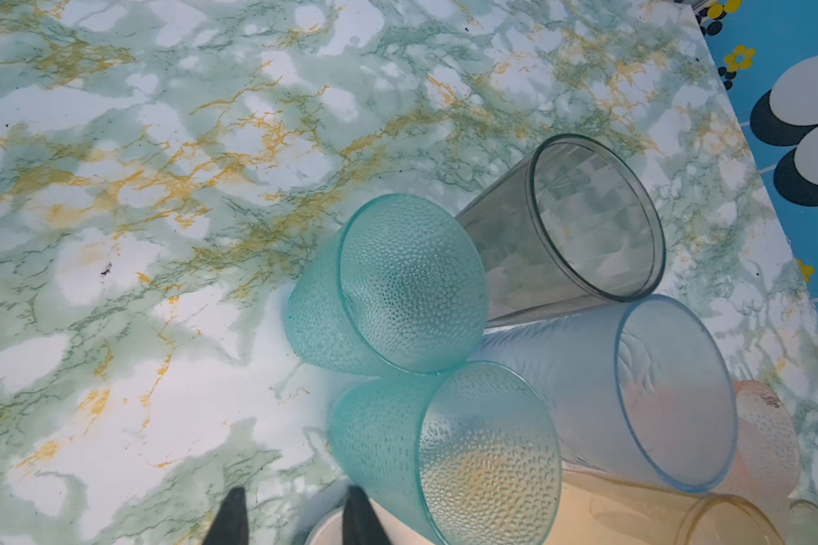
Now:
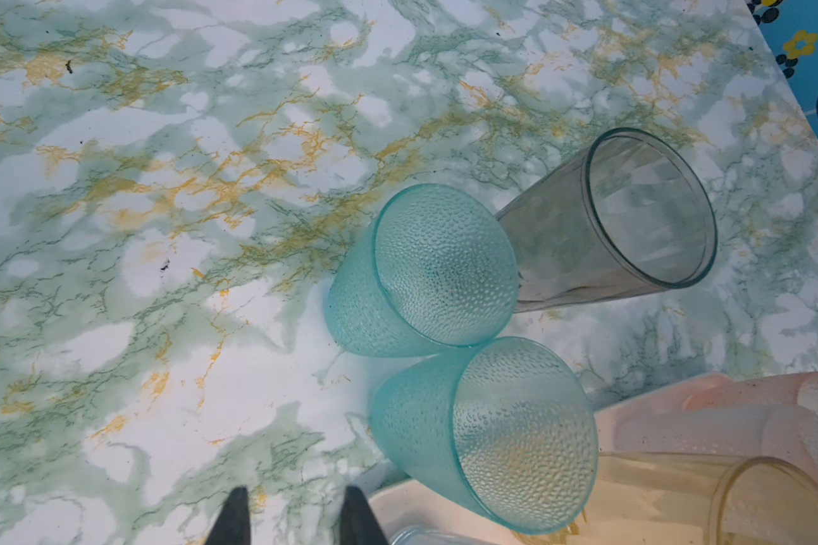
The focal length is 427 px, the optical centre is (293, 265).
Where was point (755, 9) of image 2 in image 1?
[702, 21]
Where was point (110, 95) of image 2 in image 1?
[43, 71]
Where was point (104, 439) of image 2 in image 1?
[32, 468]
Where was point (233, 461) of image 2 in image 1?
[181, 485]
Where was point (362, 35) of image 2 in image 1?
[329, 21]
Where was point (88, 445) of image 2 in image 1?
[13, 476]
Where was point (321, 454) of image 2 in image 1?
[277, 473]
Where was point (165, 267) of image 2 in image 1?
[106, 271]
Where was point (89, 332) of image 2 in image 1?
[15, 346]
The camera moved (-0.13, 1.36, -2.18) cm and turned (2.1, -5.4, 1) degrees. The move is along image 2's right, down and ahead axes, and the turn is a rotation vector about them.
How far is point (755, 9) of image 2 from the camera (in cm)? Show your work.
Same point in image 1: (702, 21)
Lens distortion: small, but non-square pixels can throw off triangulation
Depth by eye ~ 59.7 cm
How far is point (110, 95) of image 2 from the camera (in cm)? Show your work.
Same point in image 1: (43, 71)
Lens distortion: small, but non-square pixels can throw off triangulation
Depth by eye ~ 31.3 cm
